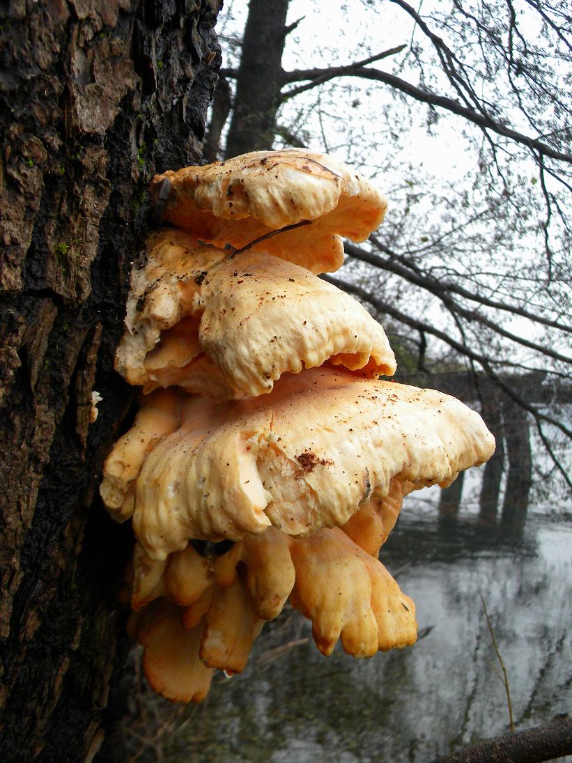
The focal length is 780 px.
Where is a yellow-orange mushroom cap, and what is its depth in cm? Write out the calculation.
Pixel: (298, 456)
Edges: (136, 496), (478, 417)
Span in the image = √((478 - 136)² + (496 - 417)²) = 351 px
Actual span ≈ 23.0 cm
Distance from the camera = focal length × actual span / span in the image = 780 × 23.0 / 351 = 51.1 cm
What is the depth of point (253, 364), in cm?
50.0
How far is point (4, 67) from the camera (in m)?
0.48
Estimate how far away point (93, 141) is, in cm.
52.5
